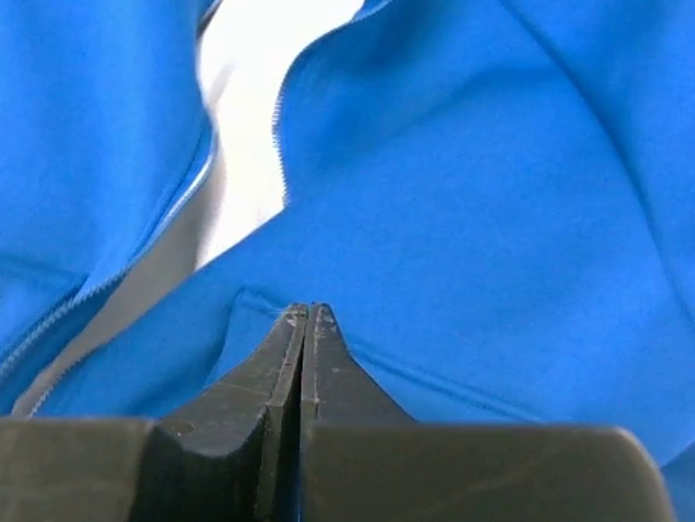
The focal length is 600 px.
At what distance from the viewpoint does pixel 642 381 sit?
0.278 m

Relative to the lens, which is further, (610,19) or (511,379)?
(610,19)

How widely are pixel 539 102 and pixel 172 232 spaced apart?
0.213m

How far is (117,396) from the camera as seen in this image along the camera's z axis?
0.223 m

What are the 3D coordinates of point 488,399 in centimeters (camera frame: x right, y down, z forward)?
(6.2, 6.0, 26.5)

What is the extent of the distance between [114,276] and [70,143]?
7.1 centimetres

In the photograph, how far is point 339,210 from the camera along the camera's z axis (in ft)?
0.900

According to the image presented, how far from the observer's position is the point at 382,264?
0.893 ft

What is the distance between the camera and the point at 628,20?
13.02 inches

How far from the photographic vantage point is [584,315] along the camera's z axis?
285 millimetres

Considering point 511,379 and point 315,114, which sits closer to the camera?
point 511,379

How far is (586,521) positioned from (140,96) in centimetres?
29.0

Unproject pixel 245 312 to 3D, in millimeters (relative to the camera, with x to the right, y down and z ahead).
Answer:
(-40, 20, 235)

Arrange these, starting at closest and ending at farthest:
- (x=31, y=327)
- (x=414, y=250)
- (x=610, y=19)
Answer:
(x=31, y=327)
(x=414, y=250)
(x=610, y=19)

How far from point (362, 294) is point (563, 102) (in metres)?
0.169

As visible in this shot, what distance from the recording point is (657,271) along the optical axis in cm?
29.5

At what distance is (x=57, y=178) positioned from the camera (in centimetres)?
26.5

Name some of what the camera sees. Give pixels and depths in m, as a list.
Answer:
- blue fabric [501,172]: 0.306 m
- open zipper teeth [61,315]: 0.238 m
